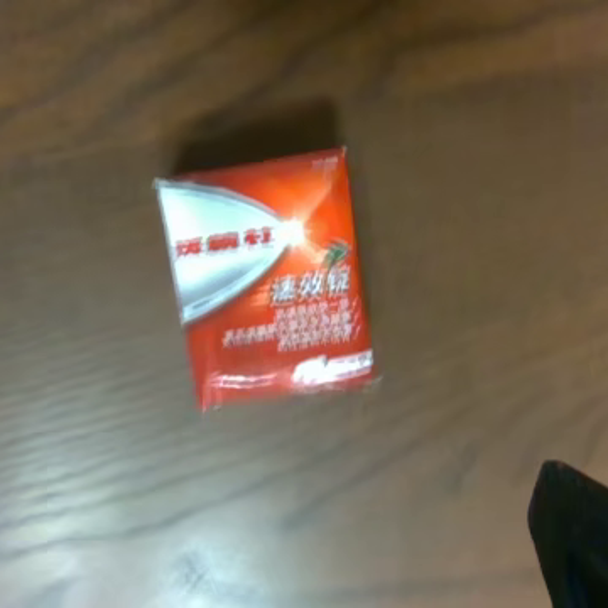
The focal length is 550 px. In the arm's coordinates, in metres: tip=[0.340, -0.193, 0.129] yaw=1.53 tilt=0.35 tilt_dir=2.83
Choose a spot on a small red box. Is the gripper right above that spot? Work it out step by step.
Small red box: at (272, 279)
Going straight down, the gripper lands at: (232, 369)
Error right in the picture ≈ 0.015 m
Error up in the picture ≈ 0.034 m
Picture right, in the arm's axes = (cos(yaw), sin(yaw)) = (cos(1.53), sin(1.53)) = (0.041, 0.999)
Picture up, in the arm's axes = (-sin(yaw), cos(yaw)) = (-0.999, 0.041)
Move = error right × picture right + error up × picture up = 0.015 × (0.041, 0.999) + 0.034 × (-0.999, 0.041) = (-0.033, 0.016) m
Goal = tip + move = (0.340, -0.193) + (-0.033, 0.016) = (0.307, -0.177) m
Length of the move = √((-0.033)² + 0.016²) = 0.037 m
Lined up (within 0.02 m)? 0.037 ≥ 0.02, so no
